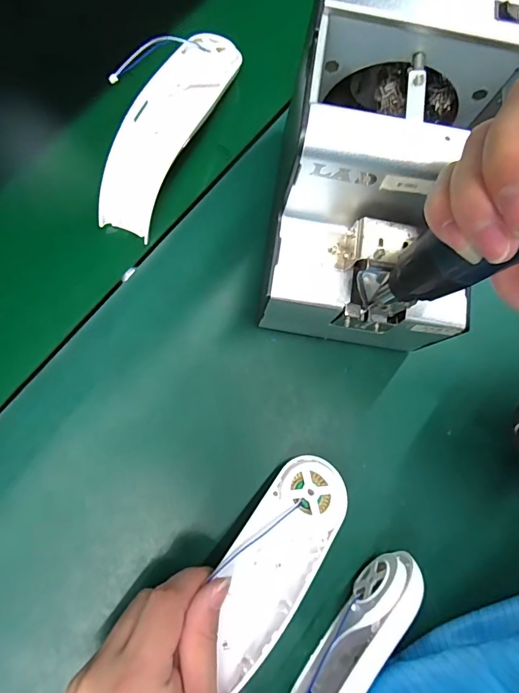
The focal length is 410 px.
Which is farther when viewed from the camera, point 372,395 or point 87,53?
point 87,53

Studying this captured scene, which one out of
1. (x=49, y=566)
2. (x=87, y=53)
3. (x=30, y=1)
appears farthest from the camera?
(x=87, y=53)

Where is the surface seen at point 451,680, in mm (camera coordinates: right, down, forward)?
(99, 172, 221)

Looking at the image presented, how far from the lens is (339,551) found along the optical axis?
0.986 feet

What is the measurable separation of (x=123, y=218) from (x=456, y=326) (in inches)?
10.28

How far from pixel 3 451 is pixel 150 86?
0.970 feet

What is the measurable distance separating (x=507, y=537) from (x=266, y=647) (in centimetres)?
19.9

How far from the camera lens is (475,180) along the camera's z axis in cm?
14.2

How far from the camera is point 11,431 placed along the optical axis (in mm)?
289

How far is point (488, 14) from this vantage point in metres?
0.214

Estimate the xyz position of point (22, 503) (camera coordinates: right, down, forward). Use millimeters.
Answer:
(-164, 108, 286)

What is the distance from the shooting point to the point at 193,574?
0.247m

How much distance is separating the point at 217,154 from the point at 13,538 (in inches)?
13.29

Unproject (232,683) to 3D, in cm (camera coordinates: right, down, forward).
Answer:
(-1.6, 19.1, 24.1)

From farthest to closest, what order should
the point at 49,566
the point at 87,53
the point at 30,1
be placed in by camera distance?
the point at 87,53
the point at 30,1
the point at 49,566

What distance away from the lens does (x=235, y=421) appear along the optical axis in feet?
1.010

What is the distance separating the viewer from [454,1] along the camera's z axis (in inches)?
8.45

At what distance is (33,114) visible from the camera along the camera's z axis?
66.7 cm

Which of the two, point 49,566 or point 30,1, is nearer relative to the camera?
point 49,566

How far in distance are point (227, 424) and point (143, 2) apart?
2.559 ft

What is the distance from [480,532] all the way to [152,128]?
0.401m

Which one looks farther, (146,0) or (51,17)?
(146,0)

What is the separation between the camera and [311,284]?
0.256m
